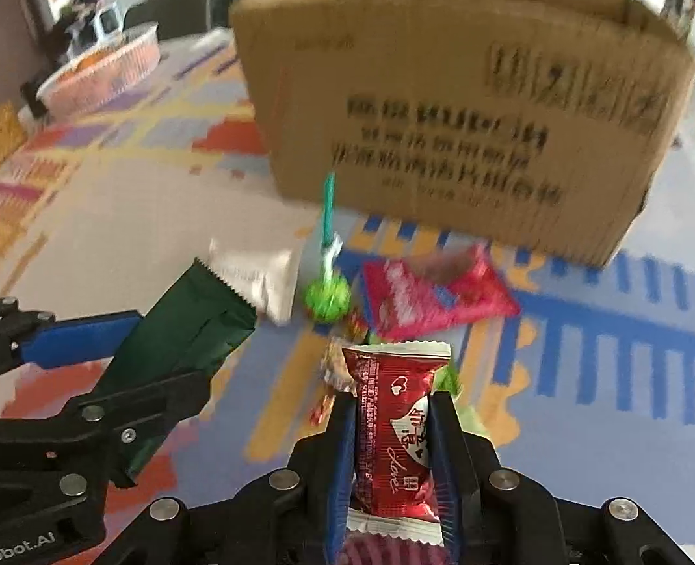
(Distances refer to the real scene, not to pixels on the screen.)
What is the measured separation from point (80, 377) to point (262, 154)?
23.3cm

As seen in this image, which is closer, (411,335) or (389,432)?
(389,432)

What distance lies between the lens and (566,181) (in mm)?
177

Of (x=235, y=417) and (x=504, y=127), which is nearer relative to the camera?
(x=504, y=127)

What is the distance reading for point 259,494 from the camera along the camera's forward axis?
72 mm

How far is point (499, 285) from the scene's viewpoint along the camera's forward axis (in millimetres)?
206

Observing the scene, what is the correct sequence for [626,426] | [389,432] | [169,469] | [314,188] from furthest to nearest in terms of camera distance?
[314,188] > [169,469] > [626,426] > [389,432]

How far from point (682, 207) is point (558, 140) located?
191 millimetres

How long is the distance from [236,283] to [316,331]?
5.2cm

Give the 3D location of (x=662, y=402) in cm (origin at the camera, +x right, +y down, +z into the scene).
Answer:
(16.7, 6.4, 15.9)

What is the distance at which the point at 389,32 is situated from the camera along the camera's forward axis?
153mm

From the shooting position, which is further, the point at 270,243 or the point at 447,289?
the point at 270,243

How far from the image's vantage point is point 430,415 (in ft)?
0.348

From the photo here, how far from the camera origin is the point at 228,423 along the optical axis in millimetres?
192

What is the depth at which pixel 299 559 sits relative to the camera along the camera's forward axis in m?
0.064

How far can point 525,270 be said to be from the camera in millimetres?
224

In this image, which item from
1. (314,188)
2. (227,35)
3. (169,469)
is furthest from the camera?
(227,35)

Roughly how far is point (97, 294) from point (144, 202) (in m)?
0.100

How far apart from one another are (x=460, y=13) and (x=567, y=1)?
15.3 centimetres

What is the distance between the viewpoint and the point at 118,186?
0.351 meters

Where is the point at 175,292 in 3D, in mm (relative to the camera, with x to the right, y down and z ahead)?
(-71, 4, 155)

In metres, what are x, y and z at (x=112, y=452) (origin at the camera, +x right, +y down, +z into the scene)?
(-0.069, 0.047, 0.093)

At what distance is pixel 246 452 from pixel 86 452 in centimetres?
11.2
